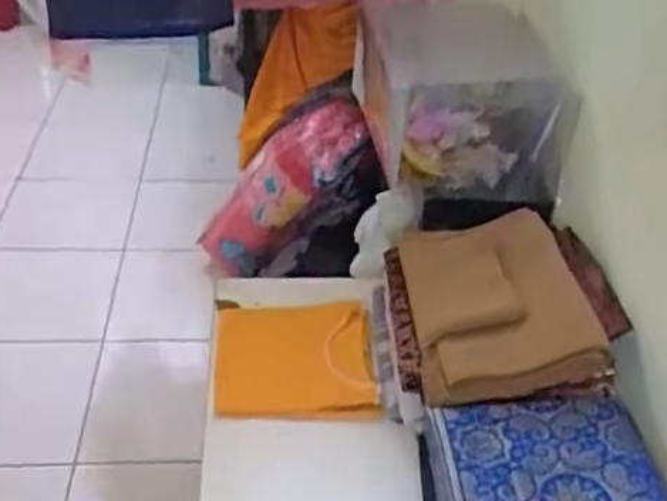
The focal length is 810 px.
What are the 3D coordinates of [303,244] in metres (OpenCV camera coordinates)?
(-0.083, -0.018, 2.275)

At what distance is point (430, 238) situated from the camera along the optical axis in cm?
111.1

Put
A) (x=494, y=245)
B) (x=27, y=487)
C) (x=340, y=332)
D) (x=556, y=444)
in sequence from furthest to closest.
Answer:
(x=27, y=487)
(x=340, y=332)
(x=494, y=245)
(x=556, y=444)

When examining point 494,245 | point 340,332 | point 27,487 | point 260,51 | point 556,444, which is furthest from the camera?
point 260,51

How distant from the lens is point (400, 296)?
1.033 meters

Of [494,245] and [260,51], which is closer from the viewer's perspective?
[494,245]

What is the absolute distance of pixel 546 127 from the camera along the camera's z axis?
3.437 ft

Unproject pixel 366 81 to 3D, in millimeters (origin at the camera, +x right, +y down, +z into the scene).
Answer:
(45, -231, 1115)

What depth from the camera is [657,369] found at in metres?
0.875

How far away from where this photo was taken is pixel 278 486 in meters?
0.916

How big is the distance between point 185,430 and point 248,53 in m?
0.916

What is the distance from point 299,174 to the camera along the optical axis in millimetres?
2048

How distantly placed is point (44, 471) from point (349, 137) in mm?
1047

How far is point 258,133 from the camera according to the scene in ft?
7.470

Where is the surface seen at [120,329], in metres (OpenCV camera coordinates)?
(-0.576, 0.213, 2.201)

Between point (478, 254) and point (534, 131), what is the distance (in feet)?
0.593

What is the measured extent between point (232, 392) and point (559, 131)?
612mm

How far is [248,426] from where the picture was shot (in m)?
0.980

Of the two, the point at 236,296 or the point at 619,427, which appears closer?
the point at 619,427

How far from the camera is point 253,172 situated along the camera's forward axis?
6.818 ft

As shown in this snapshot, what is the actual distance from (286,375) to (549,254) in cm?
45.5

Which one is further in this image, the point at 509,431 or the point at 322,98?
the point at 322,98

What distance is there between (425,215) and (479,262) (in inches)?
8.96
